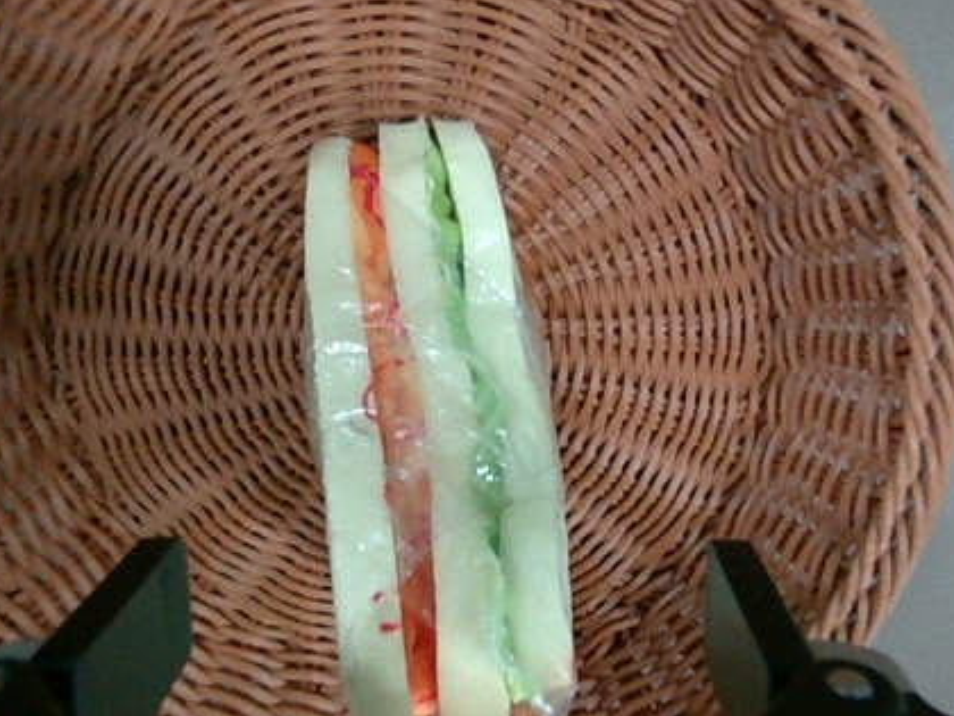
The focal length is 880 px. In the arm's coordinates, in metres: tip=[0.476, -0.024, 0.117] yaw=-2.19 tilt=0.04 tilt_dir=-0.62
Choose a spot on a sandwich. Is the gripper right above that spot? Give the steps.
Sandwich: at (434, 446)
Where the gripper would land: (457, 536)
Offset right in the picture ≈ -0.005 m
Offset up in the picture ≈ 0.015 m
Picture right, in the arm's axes = (cos(yaw), sin(yaw)) = (cos(-2.19), sin(-2.19)) = (-0.580, -0.814)
Picture up, in the arm's axes = (-sin(yaw), cos(yaw)) = (0.814, -0.580)
Move = offset right × picture right + offset up × picture up = -0.005 × (-0.580, -0.814) + 0.015 × (0.814, -0.580) = (0.015, -0.005) m
Goal = tip + move = (0.476, -0.024) + (0.015, -0.005) = (0.491, -0.029) m
Distance to move = √(0.015² + (-0.005)²) = 0.016 m
Lined up (within 0.02 m)? 0.016 < 0.02, so yes
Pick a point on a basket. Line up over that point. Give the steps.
Basket: at (85, 173)
Where the gripper would land: (457, 536)
Offset right in the picture ≈ -0.115 m
Offset up in the picture ≈ 0.072 m
Picture right, in the arm's axes = (cos(yaw), sin(yaw)) = (cos(-2.19), sin(-2.19)) = (-0.580, -0.814)
Picture up, in the arm's axes = (-sin(yaw), cos(yaw)) = (0.814, -0.580)
Move = offset right × picture right + offset up × picture up = -0.115 × (-0.580, -0.814) + 0.072 × (0.814, -0.580) = (0.125, 0.052) m
Goal = tip + move = (0.476, -0.024) + (0.125, 0.052) = (0.601, 0.028) m
Distance to move = √(0.125² + 0.052²) = 0.135 m
Lined up before moving (within 0.02 m)? 0.135 ≥ 0.02, so no
